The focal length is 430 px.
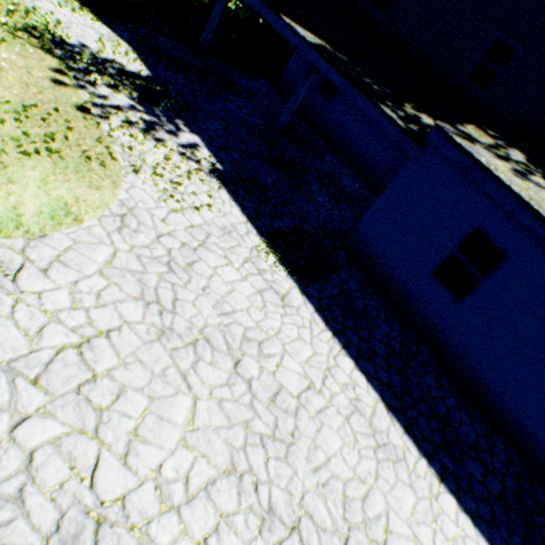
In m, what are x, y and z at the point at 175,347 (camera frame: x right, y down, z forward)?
(-1.19, 0.95, 5.59)

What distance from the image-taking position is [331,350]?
7115mm

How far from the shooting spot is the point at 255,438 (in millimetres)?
5173

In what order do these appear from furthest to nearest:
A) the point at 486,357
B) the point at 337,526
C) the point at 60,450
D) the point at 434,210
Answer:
the point at 434,210
the point at 486,357
the point at 337,526
the point at 60,450

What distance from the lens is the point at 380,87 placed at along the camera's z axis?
10.6m

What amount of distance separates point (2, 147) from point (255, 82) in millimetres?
12217

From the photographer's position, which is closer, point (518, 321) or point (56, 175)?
point (56, 175)

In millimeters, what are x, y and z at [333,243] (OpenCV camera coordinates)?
(1492, -687, 10115)

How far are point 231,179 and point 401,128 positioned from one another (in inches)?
156

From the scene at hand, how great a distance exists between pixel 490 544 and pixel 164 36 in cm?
1647

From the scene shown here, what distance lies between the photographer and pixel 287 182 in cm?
1142

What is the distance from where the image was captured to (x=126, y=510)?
401cm

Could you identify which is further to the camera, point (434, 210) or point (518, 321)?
point (434, 210)

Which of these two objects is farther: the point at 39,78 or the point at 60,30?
the point at 60,30

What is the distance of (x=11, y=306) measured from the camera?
195 inches

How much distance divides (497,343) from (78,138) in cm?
867

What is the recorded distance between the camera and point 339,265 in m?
9.35

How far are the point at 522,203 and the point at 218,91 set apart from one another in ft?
32.8

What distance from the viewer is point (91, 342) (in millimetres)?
5085

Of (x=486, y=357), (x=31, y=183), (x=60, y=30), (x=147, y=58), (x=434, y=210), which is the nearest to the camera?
(x=31, y=183)

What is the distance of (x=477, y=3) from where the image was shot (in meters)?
12.6

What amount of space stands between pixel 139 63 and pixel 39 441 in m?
10.7

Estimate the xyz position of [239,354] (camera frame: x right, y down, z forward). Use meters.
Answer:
(-0.42, 1.14, 6.04)
